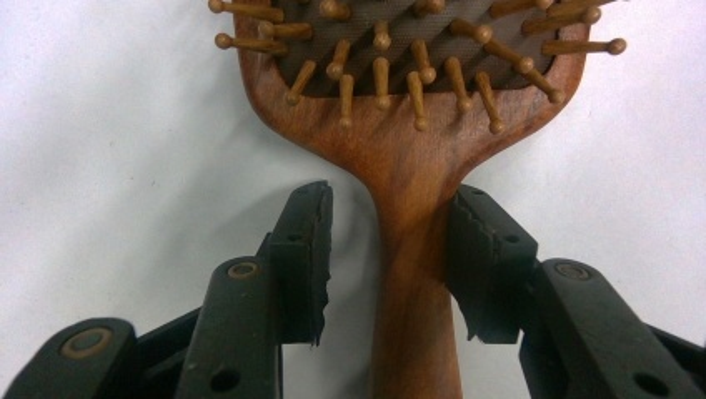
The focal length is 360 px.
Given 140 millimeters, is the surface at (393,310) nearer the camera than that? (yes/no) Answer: yes
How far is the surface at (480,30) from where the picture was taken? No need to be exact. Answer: 6 centimeters
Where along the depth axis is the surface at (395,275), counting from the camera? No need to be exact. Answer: 9 centimeters
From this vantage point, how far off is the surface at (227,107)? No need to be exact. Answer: 10 centimeters
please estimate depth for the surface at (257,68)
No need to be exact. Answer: 8 centimeters
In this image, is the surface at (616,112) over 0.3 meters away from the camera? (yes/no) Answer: no
